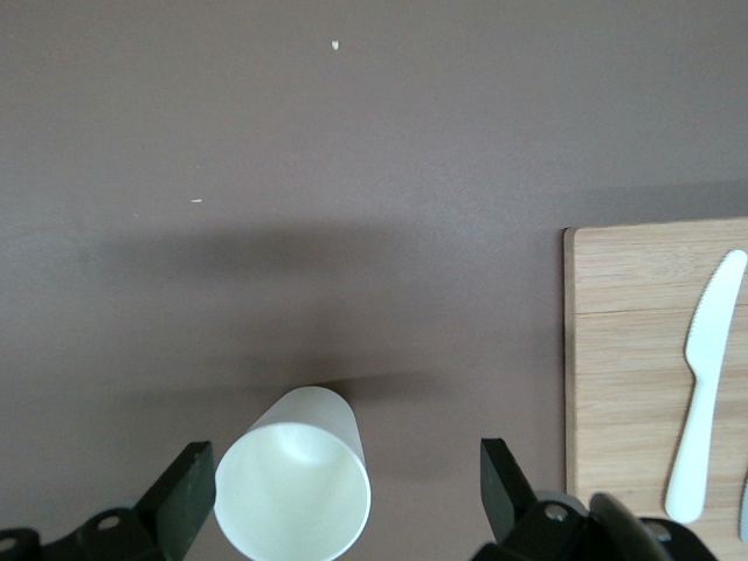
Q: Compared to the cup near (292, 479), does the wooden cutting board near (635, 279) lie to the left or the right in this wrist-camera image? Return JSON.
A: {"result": "right"}
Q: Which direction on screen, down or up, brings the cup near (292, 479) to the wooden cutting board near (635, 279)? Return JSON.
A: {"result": "up"}
